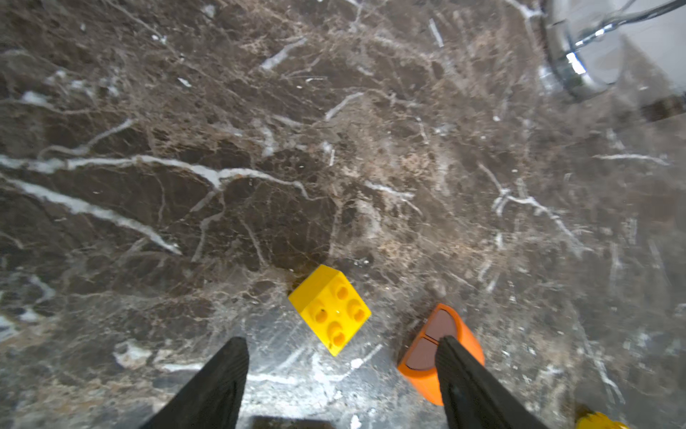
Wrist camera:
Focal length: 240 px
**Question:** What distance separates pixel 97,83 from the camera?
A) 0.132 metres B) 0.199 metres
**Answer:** A)

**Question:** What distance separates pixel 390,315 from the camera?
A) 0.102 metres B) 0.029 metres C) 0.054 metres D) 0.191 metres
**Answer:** D)

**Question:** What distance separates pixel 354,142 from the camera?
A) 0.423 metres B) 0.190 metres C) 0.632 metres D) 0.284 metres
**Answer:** B)

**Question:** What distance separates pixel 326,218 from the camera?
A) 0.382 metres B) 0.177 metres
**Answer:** B)

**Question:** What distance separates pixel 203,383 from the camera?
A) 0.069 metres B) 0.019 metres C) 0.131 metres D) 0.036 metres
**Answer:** A)

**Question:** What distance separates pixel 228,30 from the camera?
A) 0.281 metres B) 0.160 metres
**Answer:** B)

